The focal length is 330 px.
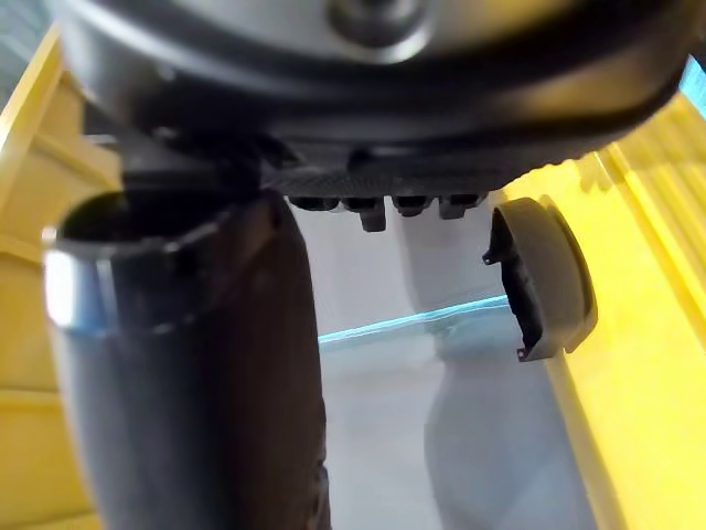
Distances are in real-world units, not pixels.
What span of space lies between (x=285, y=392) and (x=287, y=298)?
0.061ft

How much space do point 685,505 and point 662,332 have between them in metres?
0.064

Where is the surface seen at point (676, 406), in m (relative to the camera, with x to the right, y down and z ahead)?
(0.091, 0.039, 0.095)

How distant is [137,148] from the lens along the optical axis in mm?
54

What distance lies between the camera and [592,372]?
134mm

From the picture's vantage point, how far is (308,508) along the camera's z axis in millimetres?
72

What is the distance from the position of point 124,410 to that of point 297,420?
32 millimetres

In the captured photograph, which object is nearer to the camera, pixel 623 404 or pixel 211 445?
pixel 211 445

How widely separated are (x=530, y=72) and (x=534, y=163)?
0.87 inches

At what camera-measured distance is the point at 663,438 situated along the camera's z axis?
0.104 metres

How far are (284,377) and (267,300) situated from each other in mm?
17

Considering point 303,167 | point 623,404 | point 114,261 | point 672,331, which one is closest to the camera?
point 114,261

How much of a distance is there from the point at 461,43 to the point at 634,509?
8.19 inches

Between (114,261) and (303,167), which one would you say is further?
(303,167)

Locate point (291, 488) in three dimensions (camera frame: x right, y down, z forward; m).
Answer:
(-0.014, 0.043, 0.066)

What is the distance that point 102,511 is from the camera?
51mm

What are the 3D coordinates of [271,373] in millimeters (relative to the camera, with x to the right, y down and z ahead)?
(-17, 19, 63)

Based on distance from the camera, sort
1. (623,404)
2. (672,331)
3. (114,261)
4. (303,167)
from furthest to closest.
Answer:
1. (623,404)
2. (672,331)
3. (303,167)
4. (114,261)

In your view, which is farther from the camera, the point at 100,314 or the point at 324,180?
the point at 324,180

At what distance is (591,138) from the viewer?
58mm

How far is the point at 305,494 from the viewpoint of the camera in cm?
7.0

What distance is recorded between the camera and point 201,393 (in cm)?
5.0

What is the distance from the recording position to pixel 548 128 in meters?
0.054
